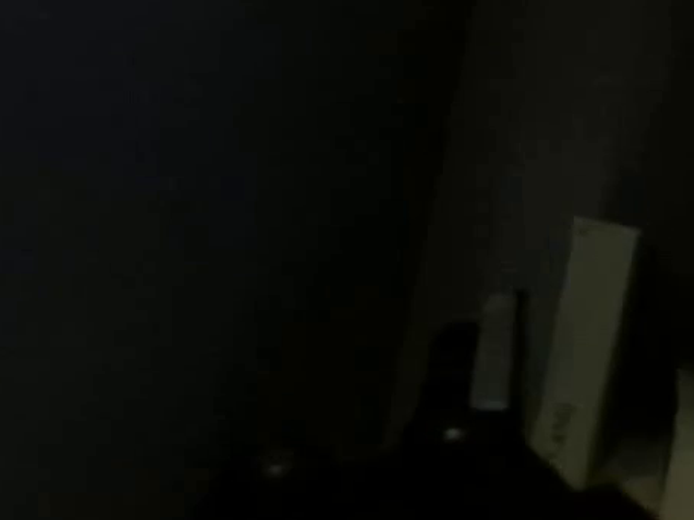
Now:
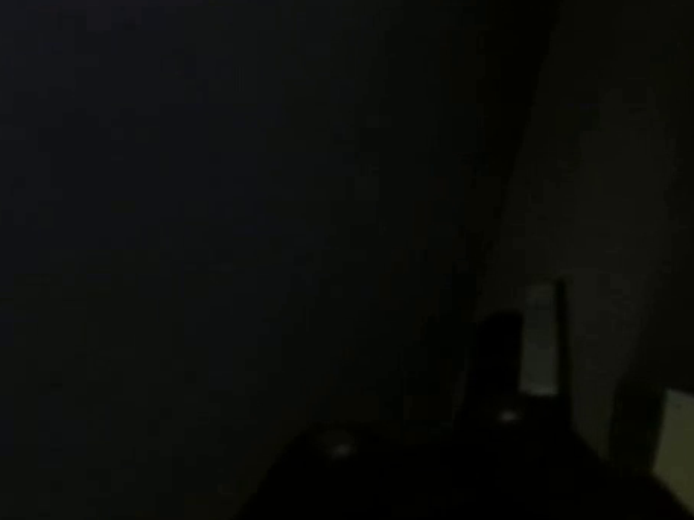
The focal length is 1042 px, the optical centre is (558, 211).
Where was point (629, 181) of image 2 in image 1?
[591, 38]
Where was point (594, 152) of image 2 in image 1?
[554, 9]
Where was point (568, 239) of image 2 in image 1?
[530, 102]
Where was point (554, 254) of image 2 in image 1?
[516, 119]
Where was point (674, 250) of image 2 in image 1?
[641, 108]
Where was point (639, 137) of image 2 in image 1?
out of view
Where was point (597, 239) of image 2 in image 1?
[560, 101]
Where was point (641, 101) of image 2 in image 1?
out of view
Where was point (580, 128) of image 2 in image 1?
out of view
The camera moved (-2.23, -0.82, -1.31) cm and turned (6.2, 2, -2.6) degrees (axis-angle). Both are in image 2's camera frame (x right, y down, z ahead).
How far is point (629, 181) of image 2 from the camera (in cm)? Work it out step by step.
In image 1: (591, 38)
Lens distortion: small
Corrected for the turn = (591, 38) rotated by (-6.2, -2, 2.6) degrees = (560, 153)
Disparity in x = 560 - 629 = -69 px
Pixels from centre = 560 - 558 = 2 px
Depth = (focal length × move right - pixels from centre × move ahead) / disparity = (1042 × (-2.23) - 2 × (-1.31)) / (-69) = (-2323.66 - (-2.62)) / (-69) = -2321.04 / (-69) = 33.6 cm
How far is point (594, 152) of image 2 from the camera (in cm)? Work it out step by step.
In image 1: (554, 9)
Lens distortion: small
Corrected for the turn = (554, 9) rotated by (-6.2, -2, 2.6) degrees = (524, 123)
Disparity in x = 524 - 594 = -70 px
Pixels from centre = 524 - 558 = -34 px
Depth = (focal length × move right - pixels from centre × move ahead) / disparity = (1042 × (-2.23) - (-34) × (-1.31)) / (-70) = (-2323.66 - 44.54) / (-70) = -2368.2 / (-70) = 33.8 cm
